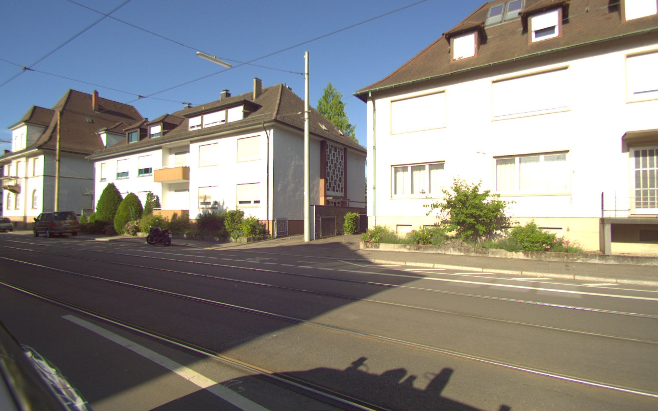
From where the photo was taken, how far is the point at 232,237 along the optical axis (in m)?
19.6

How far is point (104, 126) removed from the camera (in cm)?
4476

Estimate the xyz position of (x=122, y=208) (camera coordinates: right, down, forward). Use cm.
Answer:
(-1576, 34, 2674)

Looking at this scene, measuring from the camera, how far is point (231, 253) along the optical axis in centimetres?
1603

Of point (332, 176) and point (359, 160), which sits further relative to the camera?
point (359, 160)

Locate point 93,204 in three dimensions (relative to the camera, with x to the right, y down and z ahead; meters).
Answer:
(-22.63, 0.03, 33.57)

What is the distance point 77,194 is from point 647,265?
4751 cm

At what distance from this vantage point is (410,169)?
642 inches

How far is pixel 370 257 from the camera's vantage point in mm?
13529

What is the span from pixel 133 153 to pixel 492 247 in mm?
28500

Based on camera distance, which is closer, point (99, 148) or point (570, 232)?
point (570, 232)

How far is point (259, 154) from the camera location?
854 inches

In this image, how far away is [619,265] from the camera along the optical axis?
1024 centimetres

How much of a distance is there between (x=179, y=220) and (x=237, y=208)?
5282mm

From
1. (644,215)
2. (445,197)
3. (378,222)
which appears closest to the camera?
(644,215)

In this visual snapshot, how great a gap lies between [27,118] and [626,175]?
181 ft

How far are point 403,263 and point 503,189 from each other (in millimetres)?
6119

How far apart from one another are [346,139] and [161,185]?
1595cm

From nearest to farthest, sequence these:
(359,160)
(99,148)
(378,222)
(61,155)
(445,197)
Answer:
(445,197) < (378,222) < (359,160) < (61,155) < (99,148)

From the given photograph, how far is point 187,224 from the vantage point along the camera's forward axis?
77.2ft

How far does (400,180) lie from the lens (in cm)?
1693

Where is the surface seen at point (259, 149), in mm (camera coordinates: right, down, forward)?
(-4106, -3410, 21735)

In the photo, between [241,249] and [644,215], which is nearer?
[644,215]
